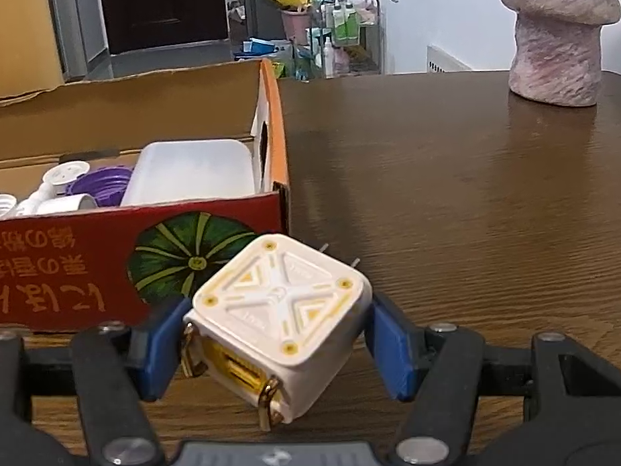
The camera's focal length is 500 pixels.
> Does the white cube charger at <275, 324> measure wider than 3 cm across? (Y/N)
Y
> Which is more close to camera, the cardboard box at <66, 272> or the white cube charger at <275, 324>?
white cube charger
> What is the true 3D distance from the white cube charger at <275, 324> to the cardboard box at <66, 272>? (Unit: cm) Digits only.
12.4
